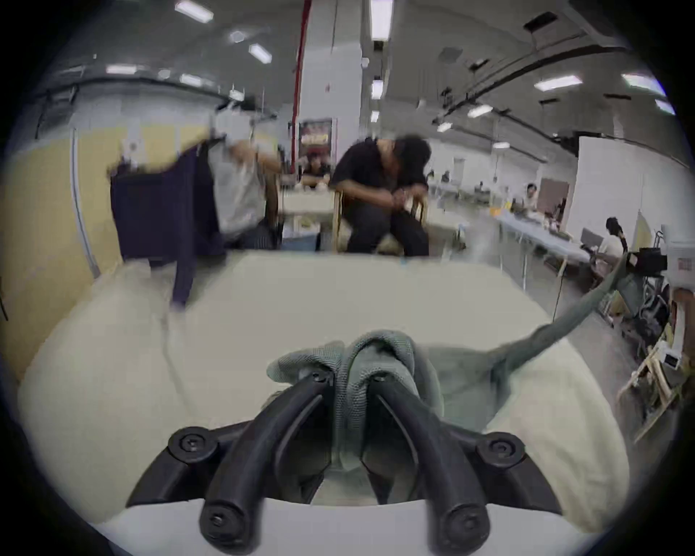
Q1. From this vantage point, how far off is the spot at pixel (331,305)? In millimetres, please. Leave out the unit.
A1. 433

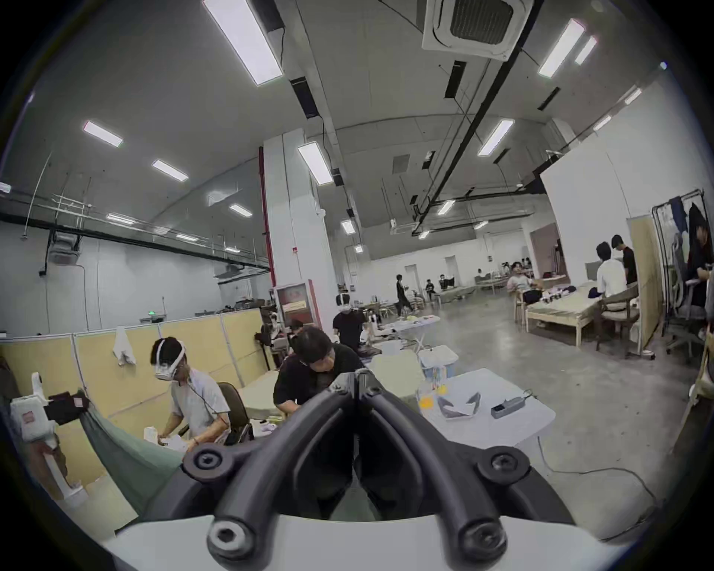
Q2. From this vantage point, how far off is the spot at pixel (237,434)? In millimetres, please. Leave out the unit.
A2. 1006

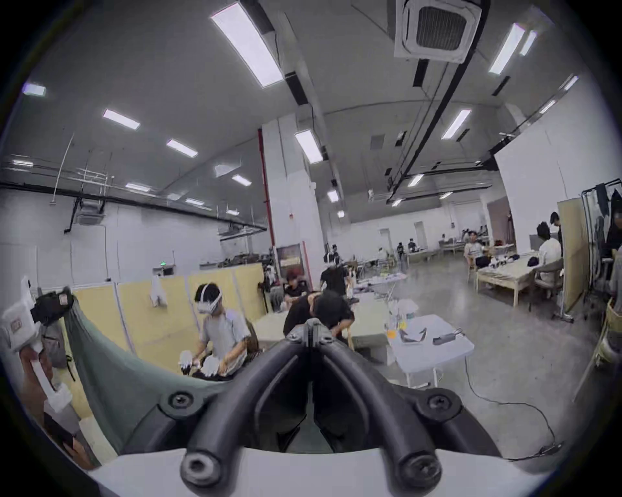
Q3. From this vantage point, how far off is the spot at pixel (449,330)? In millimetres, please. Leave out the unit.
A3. 876

